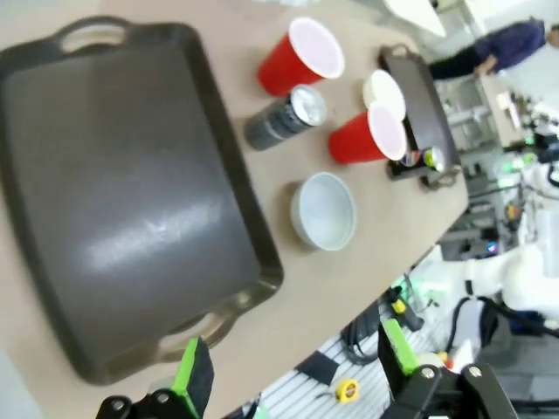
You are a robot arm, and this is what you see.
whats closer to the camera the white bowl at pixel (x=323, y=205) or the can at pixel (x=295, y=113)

the can

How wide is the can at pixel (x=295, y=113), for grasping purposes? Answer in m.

0.051 m

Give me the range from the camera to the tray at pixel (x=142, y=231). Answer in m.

0.333 m

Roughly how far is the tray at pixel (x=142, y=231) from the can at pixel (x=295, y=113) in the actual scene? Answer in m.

0.218 m

